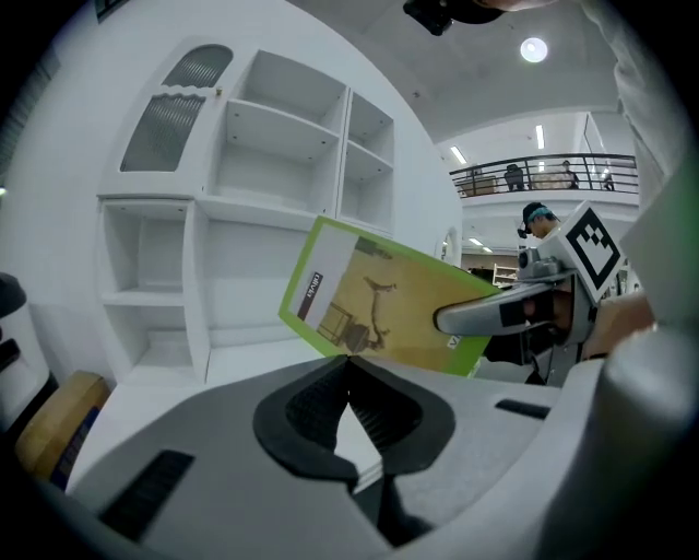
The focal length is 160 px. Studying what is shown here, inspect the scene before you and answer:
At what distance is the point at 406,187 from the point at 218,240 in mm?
1148

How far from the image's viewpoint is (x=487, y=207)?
272.5 cm

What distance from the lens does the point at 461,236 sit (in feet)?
5.941

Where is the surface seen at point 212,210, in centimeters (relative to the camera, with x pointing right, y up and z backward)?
(-40.5, 20.2, -39.0)

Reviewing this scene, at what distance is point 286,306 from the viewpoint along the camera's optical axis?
0.228m

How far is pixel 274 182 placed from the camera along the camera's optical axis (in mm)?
594

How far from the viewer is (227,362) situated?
18.29 inches

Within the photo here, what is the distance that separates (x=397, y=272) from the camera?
168mm

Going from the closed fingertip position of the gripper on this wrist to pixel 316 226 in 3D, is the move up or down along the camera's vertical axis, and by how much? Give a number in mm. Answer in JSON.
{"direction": "up", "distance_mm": 124}

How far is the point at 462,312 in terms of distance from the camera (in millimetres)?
126

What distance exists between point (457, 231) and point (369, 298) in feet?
6.321

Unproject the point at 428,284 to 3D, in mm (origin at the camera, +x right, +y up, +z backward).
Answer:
(79, -6, -154)

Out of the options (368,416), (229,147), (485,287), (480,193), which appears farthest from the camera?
(480,193)

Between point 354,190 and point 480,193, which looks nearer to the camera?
point 354,190

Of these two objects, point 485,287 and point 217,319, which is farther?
point 217,319

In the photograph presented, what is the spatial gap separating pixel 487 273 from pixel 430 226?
22.263 feet

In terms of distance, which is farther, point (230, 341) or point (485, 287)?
point (230, 341)

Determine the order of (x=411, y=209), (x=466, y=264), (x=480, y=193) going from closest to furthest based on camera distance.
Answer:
(x=411, y=209) → (x=480, y=193) → (x=466, y=264)

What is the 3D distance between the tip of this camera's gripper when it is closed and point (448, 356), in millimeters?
98

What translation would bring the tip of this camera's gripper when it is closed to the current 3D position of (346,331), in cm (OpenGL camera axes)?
(-1.0, -1.0, -7.9)

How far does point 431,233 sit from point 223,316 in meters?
1.537

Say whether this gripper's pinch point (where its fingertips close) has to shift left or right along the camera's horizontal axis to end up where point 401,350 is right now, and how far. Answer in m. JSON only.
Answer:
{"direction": "right", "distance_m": 0.048}

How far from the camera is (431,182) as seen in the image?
49.46 inches

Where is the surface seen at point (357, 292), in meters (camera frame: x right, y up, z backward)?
(0.010, -0.016, -0.186)

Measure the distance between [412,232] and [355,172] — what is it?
62.1 cm

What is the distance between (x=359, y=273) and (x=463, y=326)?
4.61 inches

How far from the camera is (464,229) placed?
4.024m
